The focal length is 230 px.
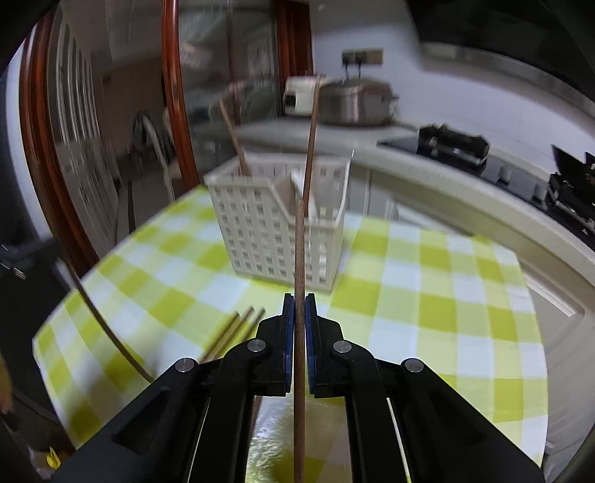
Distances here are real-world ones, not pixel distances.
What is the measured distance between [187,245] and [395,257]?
0.36 m

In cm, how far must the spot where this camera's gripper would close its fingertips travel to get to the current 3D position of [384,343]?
15.1

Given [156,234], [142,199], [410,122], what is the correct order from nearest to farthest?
[156,234], [410,122], [142,199]

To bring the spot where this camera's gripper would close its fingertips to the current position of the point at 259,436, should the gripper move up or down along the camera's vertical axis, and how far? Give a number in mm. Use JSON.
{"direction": "down", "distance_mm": 135}

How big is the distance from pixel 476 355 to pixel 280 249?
27.3 centimetres

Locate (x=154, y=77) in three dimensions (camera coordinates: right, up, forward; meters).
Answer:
(-3.221, 3.759, 3.281)

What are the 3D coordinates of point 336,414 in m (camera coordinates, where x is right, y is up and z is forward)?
(0.034, -0.155, 0.168)

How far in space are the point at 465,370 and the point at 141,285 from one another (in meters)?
0.47

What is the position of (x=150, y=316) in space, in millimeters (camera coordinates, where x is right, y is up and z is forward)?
(-207, -99, 262)

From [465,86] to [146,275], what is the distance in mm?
1190

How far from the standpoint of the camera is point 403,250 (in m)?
0.35

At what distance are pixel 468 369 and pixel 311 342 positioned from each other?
229mm

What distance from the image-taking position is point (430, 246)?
351 millimetres

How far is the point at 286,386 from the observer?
0.216ft

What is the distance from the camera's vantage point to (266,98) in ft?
3.94

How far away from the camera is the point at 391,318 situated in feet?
0.82

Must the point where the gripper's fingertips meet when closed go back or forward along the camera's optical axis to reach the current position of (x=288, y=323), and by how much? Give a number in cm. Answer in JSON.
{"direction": "back", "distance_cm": 3.7}

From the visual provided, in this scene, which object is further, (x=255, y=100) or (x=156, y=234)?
(x=255, y=100)

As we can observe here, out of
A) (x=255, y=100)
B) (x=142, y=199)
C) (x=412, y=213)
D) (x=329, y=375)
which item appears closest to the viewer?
(x=329, y=375)

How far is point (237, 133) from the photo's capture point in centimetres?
95.6

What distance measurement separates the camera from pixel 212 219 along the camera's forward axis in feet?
1.50

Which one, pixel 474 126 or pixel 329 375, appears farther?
pixel 474 126

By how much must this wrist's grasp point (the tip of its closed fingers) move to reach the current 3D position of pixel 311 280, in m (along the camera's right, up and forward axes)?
(0.014, -0.006, 0.150)

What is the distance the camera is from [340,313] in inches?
10.39

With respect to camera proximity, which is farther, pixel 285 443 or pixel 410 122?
pixel 410 122

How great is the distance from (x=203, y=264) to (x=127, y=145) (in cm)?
540.7

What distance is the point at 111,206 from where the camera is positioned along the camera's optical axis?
79.59 inches
